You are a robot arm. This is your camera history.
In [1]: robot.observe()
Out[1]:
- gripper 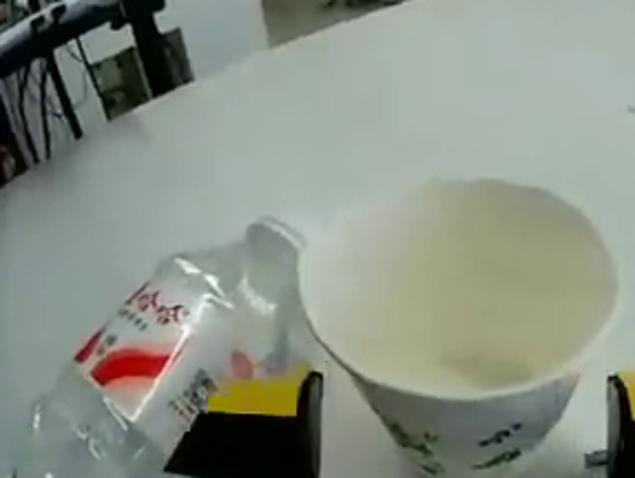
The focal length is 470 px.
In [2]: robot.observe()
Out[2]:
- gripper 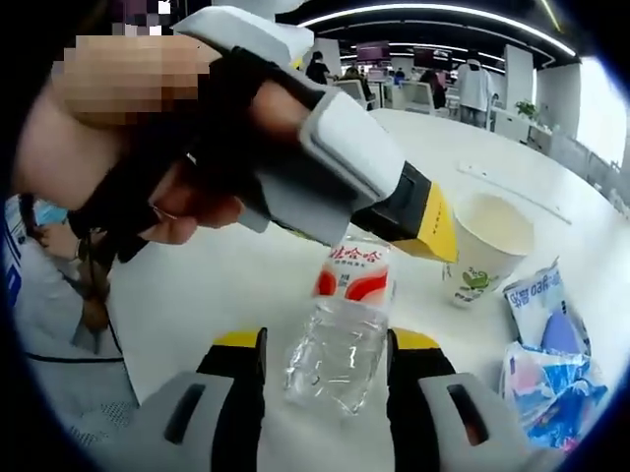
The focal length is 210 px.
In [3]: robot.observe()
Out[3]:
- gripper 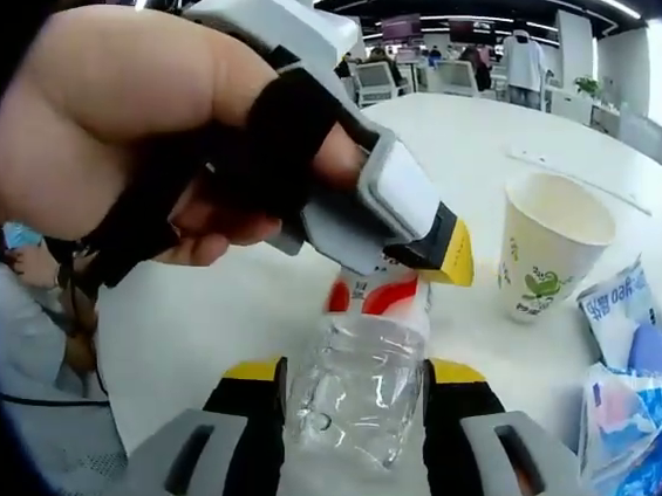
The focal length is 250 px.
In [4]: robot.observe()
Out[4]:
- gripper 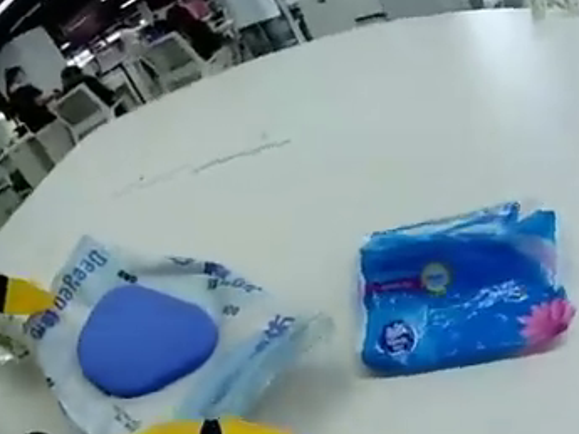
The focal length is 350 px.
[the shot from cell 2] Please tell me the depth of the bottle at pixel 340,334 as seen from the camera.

4.1 inches

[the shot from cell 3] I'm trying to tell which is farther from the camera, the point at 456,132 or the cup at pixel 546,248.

the point at 456,132

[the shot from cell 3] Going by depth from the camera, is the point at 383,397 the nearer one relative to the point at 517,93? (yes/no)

yes

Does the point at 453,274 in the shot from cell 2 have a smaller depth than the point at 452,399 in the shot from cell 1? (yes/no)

no

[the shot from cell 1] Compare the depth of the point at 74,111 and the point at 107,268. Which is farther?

the point at 74,111

